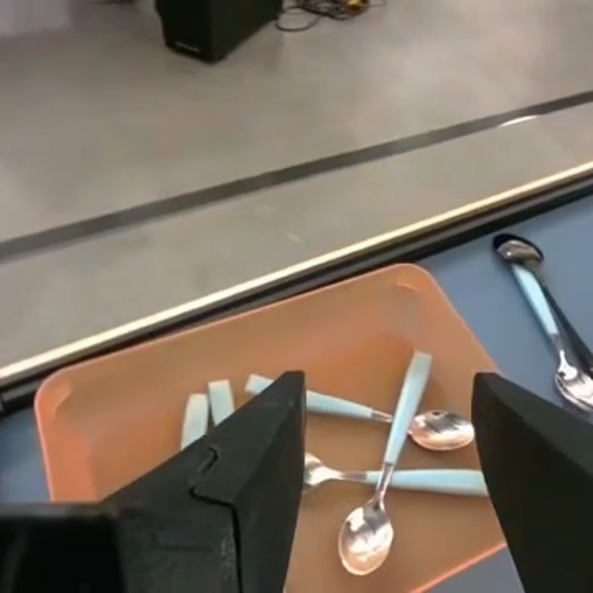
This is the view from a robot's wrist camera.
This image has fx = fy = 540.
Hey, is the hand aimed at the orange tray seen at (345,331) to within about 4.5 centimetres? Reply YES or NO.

NO

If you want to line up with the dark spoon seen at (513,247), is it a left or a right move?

Right.

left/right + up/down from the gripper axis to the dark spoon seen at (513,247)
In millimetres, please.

The alignment correction needed for the dark spoon seen at (513,247) in the end effector's frame is 139 millimetres to the right and 61 millimetres down.

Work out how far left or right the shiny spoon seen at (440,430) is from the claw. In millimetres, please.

About 53 millimetres to the right.

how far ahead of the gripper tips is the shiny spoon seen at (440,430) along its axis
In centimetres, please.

20.9 centimetres along the approach axis.

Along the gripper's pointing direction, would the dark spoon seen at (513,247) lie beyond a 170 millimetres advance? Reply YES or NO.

YES

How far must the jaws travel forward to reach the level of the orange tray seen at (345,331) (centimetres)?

It's 27.3 centimetres.

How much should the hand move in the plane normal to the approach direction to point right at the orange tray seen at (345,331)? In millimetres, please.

It's 10 millimetres to the left and 102 millimetres down in the gripper's frame.

